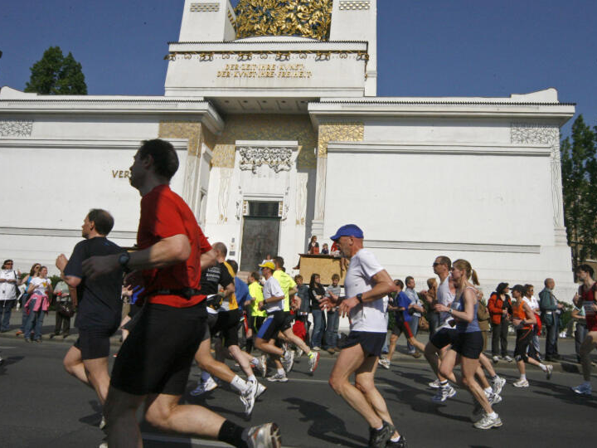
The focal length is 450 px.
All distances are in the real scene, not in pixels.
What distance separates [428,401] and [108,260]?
534 centimetres

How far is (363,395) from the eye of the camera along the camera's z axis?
4042mm

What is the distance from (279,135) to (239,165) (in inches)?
104

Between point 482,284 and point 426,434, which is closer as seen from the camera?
point 426,434

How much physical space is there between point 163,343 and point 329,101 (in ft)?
64.7

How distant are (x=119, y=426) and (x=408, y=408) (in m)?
4.28

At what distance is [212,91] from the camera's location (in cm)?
2225

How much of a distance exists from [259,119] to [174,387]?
22.4m

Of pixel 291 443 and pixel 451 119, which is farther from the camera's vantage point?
pixel 451 119

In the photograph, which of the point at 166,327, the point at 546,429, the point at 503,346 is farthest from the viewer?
the point at 503,346

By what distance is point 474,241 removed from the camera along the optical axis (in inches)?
764

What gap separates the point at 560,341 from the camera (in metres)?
15.9

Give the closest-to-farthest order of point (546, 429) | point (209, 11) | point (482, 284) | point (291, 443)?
point (291, 443), point (546, 429), point (482, 284), point (209, 11)

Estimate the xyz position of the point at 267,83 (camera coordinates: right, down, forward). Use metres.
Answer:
(-1.50, -6.82, 21.90)

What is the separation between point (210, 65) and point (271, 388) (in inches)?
766

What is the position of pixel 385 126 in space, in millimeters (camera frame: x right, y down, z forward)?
(4127, -4592, 20974)

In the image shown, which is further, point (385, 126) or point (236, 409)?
point (385, 126)

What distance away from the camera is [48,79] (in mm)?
29927

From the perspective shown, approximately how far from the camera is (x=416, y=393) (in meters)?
6.71

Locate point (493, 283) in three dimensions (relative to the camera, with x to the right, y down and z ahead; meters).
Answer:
(8.23, 2.49, 18.53)

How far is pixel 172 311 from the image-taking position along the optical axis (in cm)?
245

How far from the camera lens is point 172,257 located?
7.47 feet

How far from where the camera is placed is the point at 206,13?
2397 centimetres
